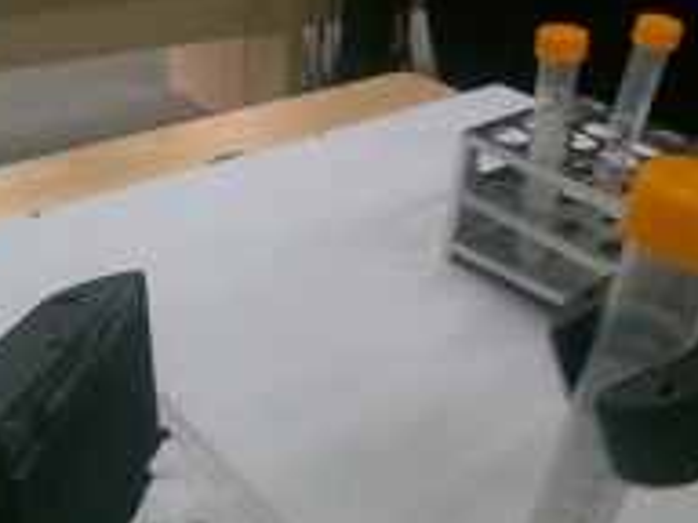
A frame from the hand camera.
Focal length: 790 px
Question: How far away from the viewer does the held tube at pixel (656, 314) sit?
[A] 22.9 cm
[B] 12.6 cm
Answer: [B] 12.6 cm

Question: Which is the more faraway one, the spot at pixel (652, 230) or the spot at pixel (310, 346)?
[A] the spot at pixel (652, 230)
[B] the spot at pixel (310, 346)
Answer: [B] the spot at pixel (310, 346)

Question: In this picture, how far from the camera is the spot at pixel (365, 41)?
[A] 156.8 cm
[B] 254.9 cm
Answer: [A] 156.8 cm

